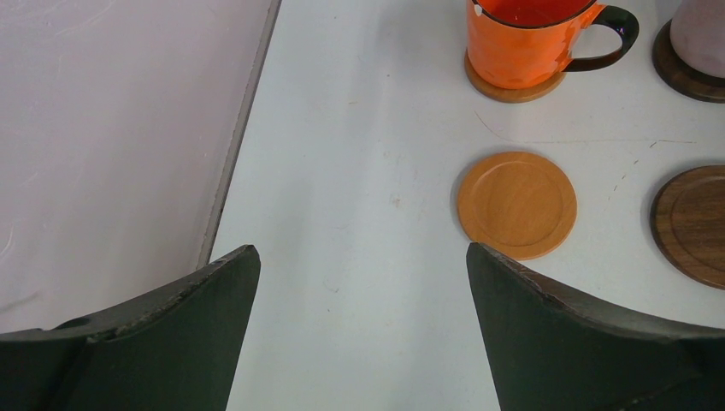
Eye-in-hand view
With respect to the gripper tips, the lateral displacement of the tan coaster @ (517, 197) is 0.12 m right.
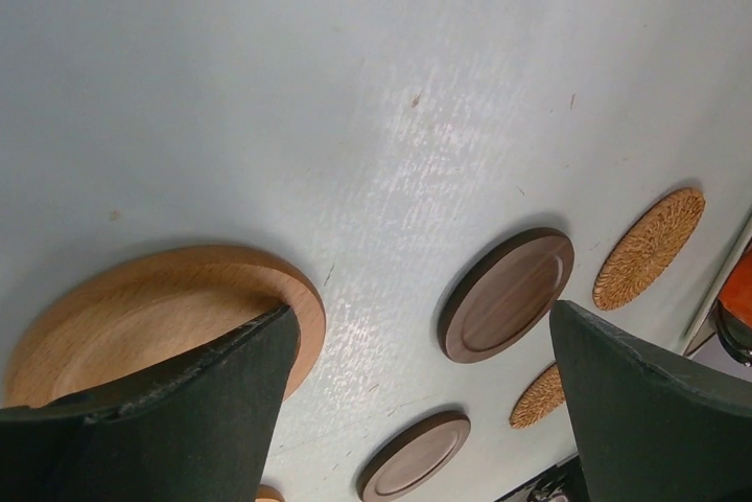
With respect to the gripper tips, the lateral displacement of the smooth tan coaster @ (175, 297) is 0.07 m left.
